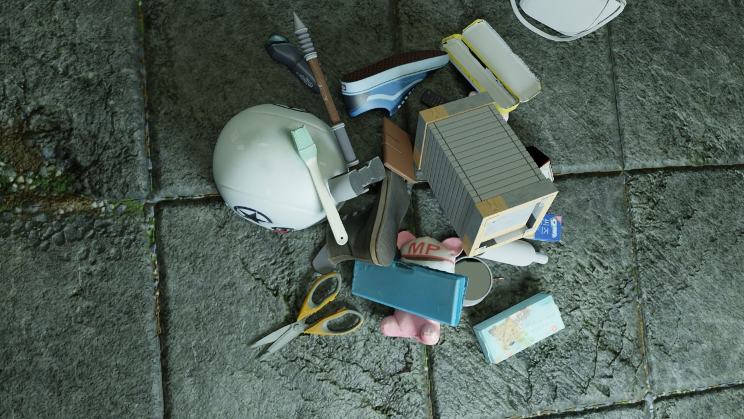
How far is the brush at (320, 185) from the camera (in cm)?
90.7
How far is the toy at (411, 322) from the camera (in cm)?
102.9
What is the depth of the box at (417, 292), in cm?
98.0
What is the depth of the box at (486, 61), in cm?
110.1
